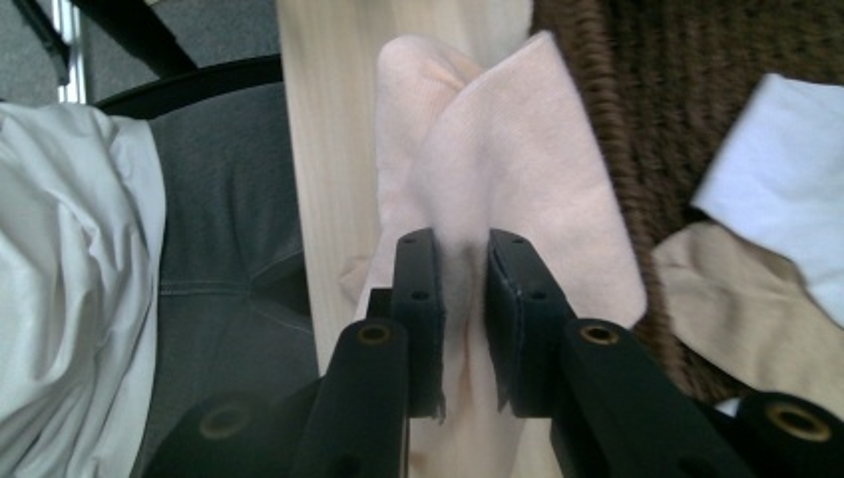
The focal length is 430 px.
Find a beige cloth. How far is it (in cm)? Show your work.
Location: (737, 307)
Edges: (729, 374), (786, 260)
Size in the image = √((786 - 729)² + (374 - 260)²) = 127 px
Actual size ≈ 5.9 cm
Distance from the camera = focal length · actual size / size in the image = 430 · 5.9 / 127 = 20.0 cm
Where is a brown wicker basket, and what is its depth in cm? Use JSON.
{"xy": [608, 120], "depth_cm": 13.6}
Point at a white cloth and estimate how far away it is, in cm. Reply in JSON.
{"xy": [787, 188], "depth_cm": 21.3}
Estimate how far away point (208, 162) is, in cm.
37.6
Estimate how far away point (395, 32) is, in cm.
28.6
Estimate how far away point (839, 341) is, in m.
0.19
